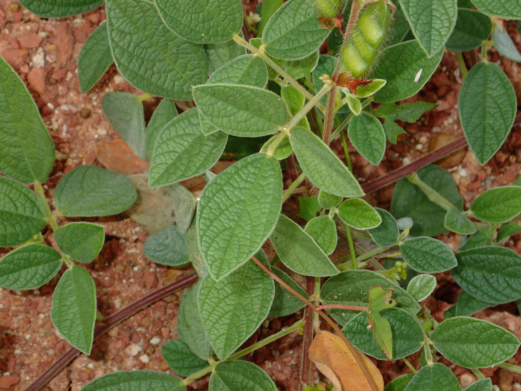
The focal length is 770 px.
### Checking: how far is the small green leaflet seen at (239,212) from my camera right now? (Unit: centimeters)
17.7

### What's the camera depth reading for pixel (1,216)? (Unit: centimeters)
22.0

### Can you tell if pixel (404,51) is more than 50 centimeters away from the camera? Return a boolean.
false

